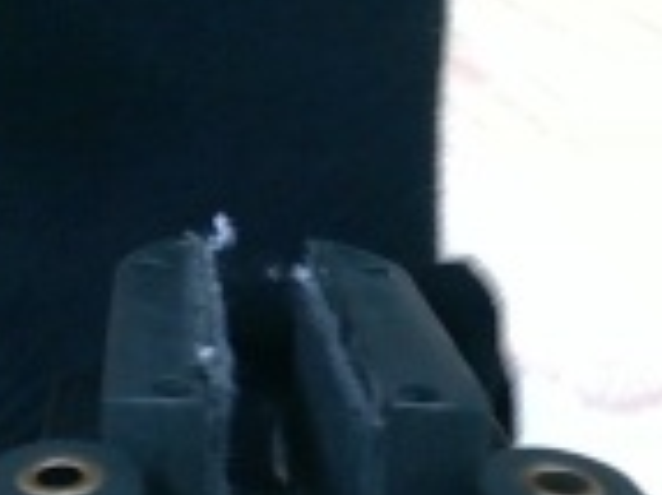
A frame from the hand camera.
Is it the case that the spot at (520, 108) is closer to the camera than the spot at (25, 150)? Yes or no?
No
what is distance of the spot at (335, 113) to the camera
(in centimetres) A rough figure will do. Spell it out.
Fourteen centimetres
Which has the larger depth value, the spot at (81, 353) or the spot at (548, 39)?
The spot at (548, 39)
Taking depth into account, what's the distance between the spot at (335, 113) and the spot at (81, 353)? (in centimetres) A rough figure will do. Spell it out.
Five centimetres
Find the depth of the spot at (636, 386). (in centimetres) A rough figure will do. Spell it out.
Fifteen centimetres
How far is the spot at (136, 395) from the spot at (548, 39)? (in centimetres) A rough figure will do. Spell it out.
Fourteen centimetres
